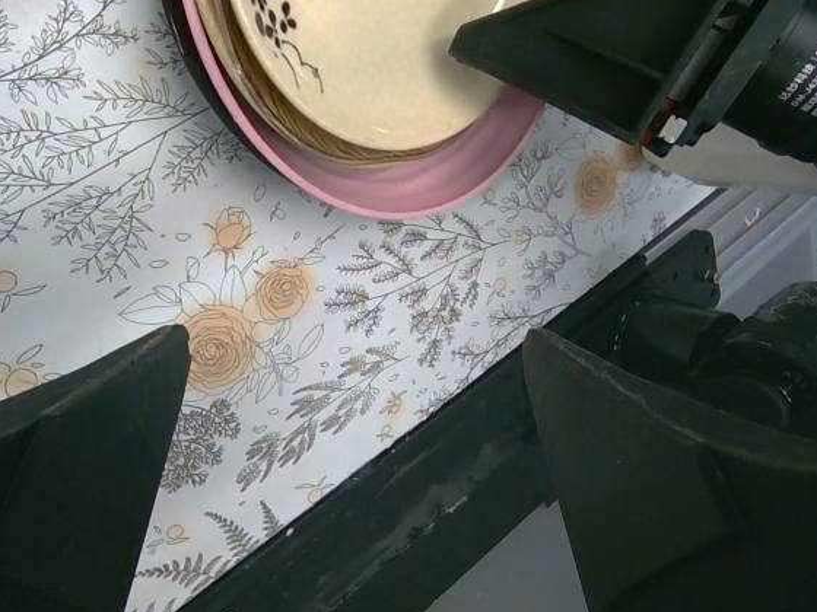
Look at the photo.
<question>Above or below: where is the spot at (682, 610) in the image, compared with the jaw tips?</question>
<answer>below</answer>
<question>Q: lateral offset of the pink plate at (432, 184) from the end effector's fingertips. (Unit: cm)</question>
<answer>right by 3.3 centimetres</answer>
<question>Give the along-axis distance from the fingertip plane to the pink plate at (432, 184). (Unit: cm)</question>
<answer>11.7 centimetres</answer>
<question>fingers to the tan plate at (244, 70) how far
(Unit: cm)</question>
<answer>11.3 centimetres</answer>
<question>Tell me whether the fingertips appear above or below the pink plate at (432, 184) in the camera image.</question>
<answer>below</answer>
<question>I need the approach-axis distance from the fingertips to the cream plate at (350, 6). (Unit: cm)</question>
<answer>13.8 centimetres</answer>
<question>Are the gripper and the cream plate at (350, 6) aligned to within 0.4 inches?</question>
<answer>nope</answer>
